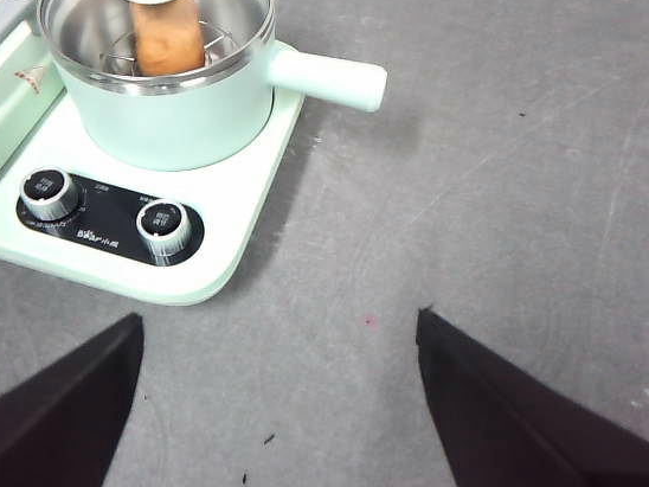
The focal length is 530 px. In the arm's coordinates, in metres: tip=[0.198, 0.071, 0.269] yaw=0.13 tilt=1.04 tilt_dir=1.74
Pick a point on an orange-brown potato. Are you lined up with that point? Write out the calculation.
Orange-brown potato: at (167, 34)
Spot straight below the gripper: below the picture
Offset right in the picture ≈ -0.084 m
Offset up in the picture ≈ 0.256 m
Picture right, in the arm's axes = (cos(yaw), sin(yaw)) = (cos(0.13), sin(0.13)) = (0.992, 0.130)
Picture up, in the arm's axes = (-sin(yaw), cos(yaw)) = (-0.130, 0.992)
Move = offset right × picture right + offset up × picture up = -0.084 × (0.992, 0.130) + 0.256 × (-0.130, 0.992) = (-0.117, 0.243) m
Target = tip + move = (0.198, 0.071) + (-0.117, 0.243) = (0.081, 0.314) m
Length of the move = √((-0.117)² + 0.243²) = 0.270 m
Lined up (within 0.02 m)? 0.270 ≥ 0.02, so no
